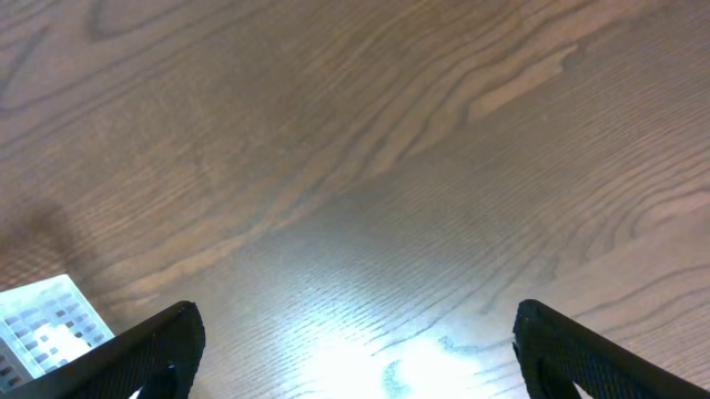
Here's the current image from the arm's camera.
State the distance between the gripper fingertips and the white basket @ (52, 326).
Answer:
Approx. 14.6 inches
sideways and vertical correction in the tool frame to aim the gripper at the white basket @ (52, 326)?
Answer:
Left 10.9 inches; down 6.8 inches
